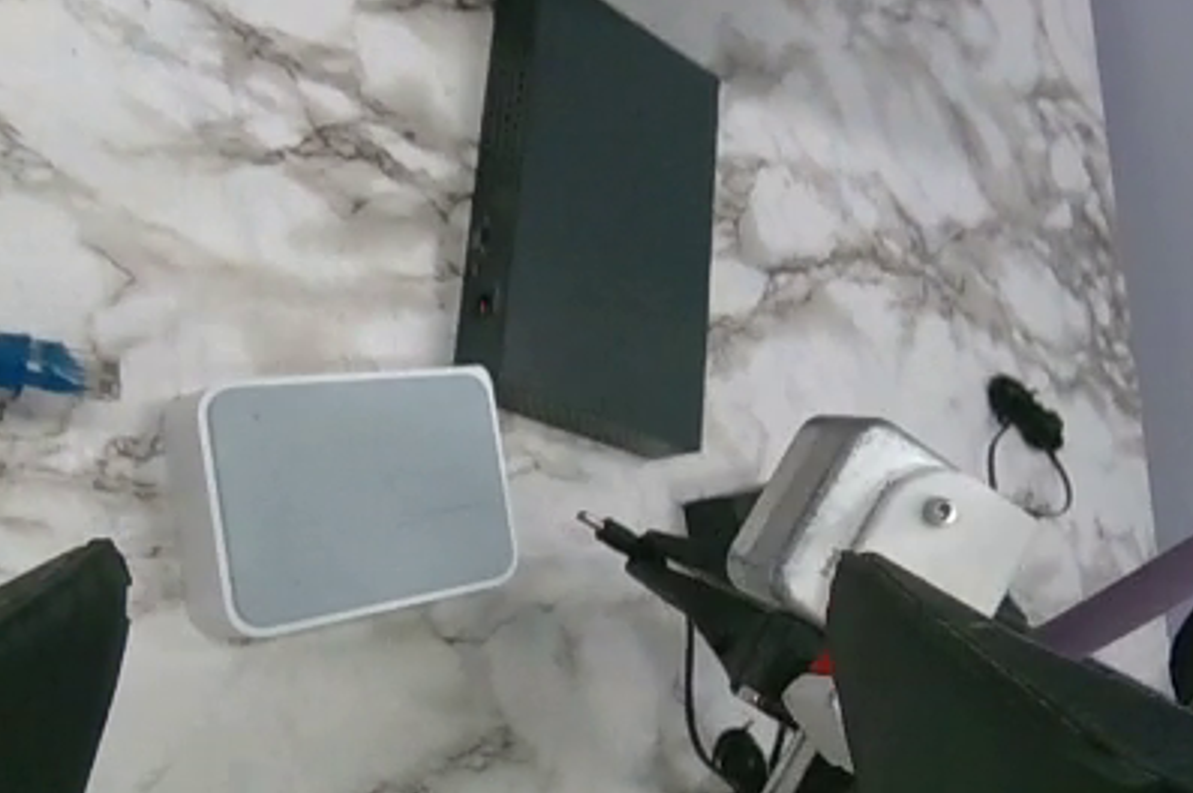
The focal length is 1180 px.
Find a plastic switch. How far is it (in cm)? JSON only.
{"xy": [353, 500], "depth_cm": 33.8}
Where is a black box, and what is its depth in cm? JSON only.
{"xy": [593, 211], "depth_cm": 41.6}
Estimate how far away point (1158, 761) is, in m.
0.081
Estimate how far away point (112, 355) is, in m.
0.317
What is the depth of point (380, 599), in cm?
33.7
